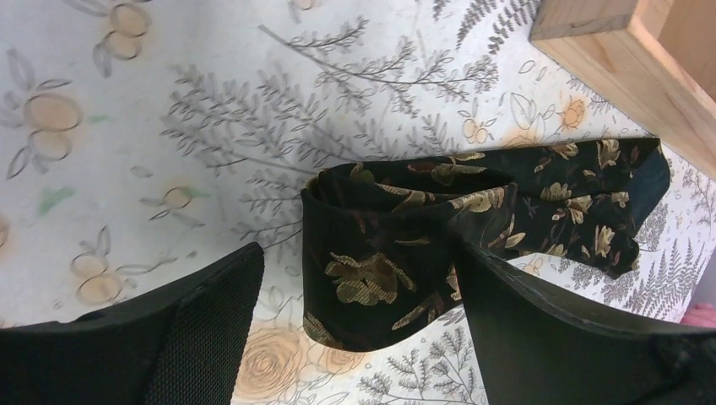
- Align with the wooden tray @ 616,67: left or right?
[1] right
[2] left
- 1
- how far ahead of the gripper tips is the wooden tray @ 616,67 along its axis
[1] 9.4 cm
[2] 18.3 cm
- 1
